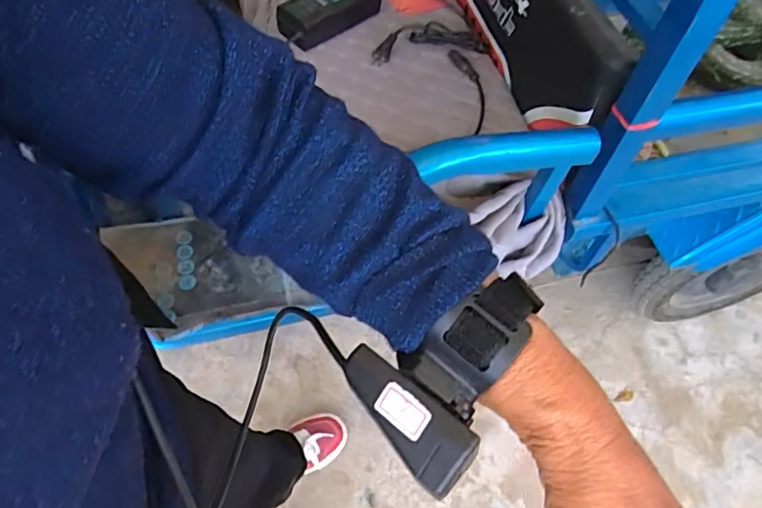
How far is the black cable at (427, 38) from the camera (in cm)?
95.4
